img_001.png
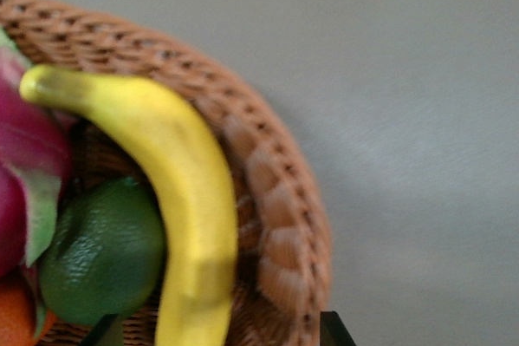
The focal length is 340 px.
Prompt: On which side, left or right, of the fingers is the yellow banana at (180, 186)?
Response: left

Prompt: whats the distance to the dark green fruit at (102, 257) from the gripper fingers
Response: Approximately 68 millimeters.

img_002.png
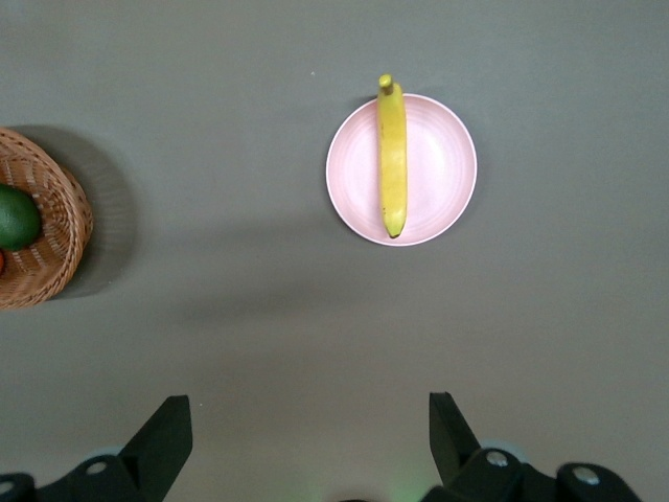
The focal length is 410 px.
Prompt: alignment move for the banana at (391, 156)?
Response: 82 millimeters to the right and 139 millimeters up.

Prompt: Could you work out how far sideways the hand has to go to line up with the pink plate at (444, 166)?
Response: It comes to 160 millimeters to the right.

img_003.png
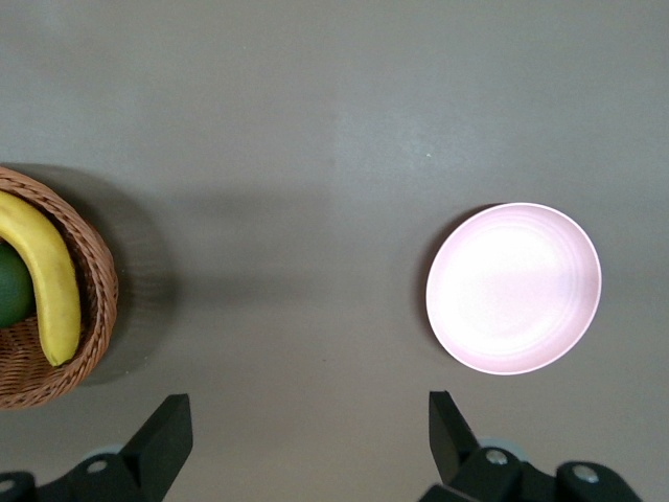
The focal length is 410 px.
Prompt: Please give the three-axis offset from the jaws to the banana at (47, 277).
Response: That's 268 millimeters to the left, 9 millimeters up and 230 millimeters forward.

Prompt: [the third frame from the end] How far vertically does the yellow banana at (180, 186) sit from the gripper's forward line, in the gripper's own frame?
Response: 64 millimeters up in the wrist view.

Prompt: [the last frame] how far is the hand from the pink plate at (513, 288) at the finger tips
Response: 372 millimeters, roughly.

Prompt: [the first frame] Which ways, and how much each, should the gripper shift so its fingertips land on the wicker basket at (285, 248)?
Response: 33 millimeters to the right, 31 millimeters up and 19 millimeters forward in the hand's frame.

